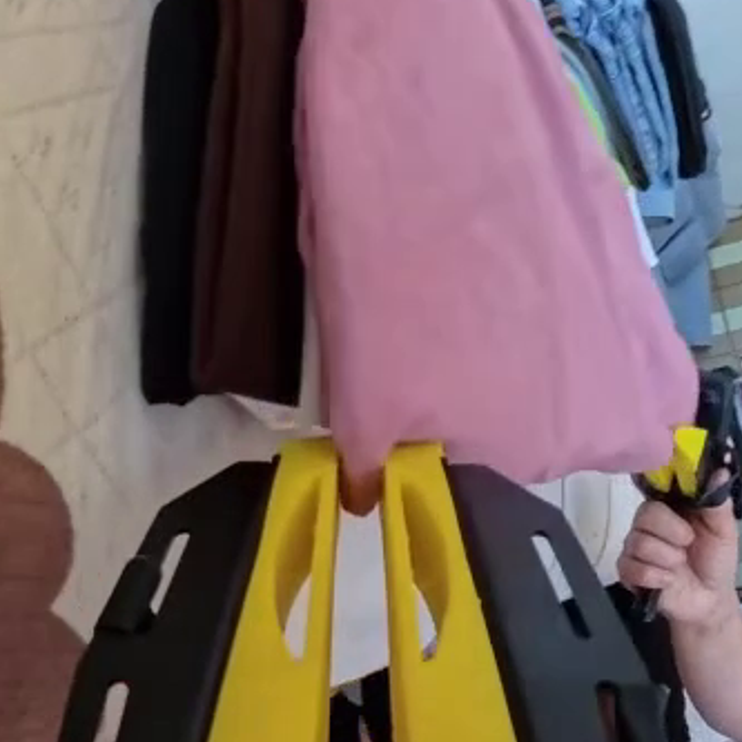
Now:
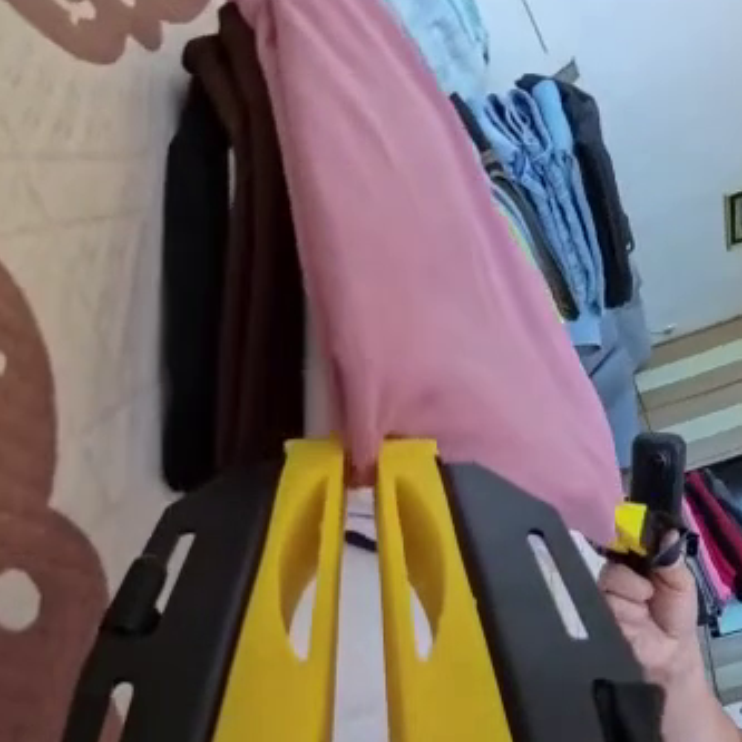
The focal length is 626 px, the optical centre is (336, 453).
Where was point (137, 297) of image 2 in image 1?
[106, 184]
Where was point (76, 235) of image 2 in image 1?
[27, 122]
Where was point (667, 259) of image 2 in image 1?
out of view
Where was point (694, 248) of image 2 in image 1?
out of view
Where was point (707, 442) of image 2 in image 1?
out of view
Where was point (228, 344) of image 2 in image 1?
[201, 235]
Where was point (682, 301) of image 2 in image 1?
out of view
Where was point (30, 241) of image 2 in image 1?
out of view
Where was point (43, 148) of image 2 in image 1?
out of view
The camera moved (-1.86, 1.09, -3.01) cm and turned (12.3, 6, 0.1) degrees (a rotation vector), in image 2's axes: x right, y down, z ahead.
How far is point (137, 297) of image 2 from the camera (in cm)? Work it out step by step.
In image 1: (106, 184)
Lens distortion: too large to triangulate
Estimated depth ≈ 20.5 cm
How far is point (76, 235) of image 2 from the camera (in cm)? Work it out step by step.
In image 1: (27, 122)
Lens distortion: too large to triangulate
Estimated depth ≈ 18.4 cm
